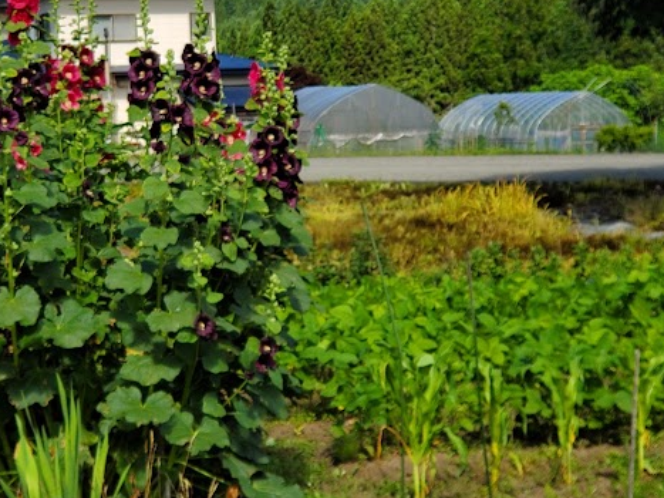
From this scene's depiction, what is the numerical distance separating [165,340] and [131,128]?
1023 mm

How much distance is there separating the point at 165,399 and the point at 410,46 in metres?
67.4

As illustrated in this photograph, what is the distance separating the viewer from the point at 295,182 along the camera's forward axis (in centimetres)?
428

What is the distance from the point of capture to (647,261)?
822 centimetres

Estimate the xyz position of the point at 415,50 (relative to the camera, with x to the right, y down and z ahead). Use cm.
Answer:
(497, -1173, 6962)

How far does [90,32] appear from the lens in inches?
188

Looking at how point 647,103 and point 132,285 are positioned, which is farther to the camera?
point 647,103

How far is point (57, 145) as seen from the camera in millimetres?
4536

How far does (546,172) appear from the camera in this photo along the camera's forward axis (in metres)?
28.5

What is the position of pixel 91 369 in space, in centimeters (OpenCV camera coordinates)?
(-89, 45, 438)

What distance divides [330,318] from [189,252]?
2.74 m

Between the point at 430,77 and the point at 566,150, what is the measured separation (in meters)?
26.0

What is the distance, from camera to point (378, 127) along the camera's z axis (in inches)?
1963

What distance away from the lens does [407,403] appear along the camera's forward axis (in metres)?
5.33

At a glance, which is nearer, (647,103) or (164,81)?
(164,81)

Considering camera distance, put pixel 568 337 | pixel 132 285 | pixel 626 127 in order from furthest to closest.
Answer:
pixel 626 127 > pixel 568 337 > pixel 132 285

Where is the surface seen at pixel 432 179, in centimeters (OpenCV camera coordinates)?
(214, -147, 2515)

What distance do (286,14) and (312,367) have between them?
72.5m

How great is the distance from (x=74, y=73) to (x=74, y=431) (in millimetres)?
1487

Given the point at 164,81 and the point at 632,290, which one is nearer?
the point at 164,81

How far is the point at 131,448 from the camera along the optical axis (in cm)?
416

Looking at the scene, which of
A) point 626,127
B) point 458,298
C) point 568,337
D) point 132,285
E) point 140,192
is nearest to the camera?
point 132,285

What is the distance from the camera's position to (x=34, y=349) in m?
4.29
